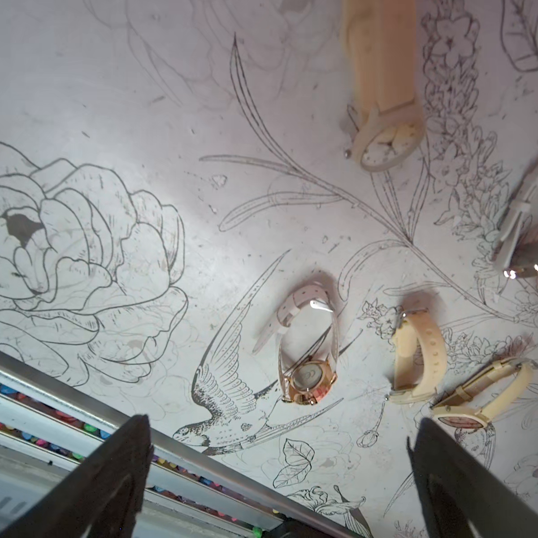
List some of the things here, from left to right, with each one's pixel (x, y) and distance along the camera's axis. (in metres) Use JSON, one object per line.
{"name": "wristwatch", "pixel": [310, 379], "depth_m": 0.215}
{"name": "wristwatch", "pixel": [378, 38], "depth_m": 0.103}
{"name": "wristwatch", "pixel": [417, 330], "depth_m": 0.178}

